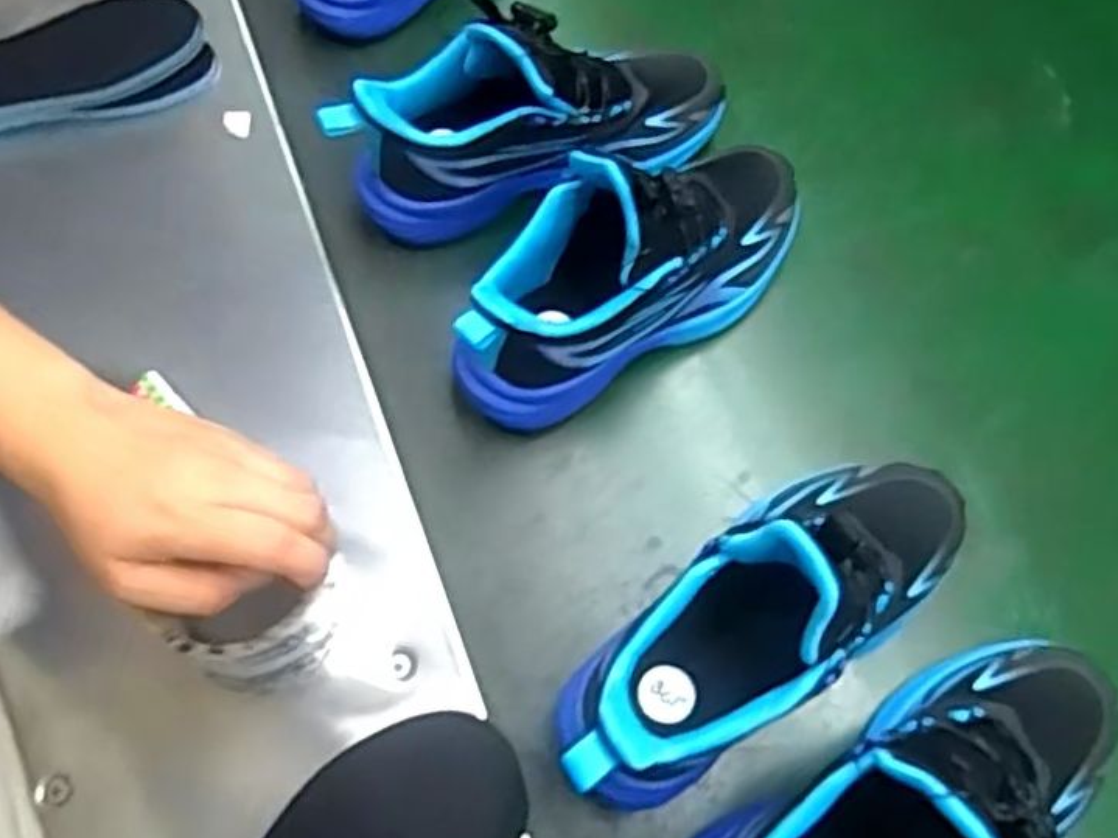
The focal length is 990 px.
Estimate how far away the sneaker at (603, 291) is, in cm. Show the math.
Edge pixels: (450, 362), (793, 169)
Actual span parallel to the image plane ~ 22.1 cm
Span in the image = sqrt((793 - 450)**2 + (362 - 169)**2) = 394 px
Depth = focal length * actual span / span in the image = 990 * 22.1 / 394 = 55.5 cm
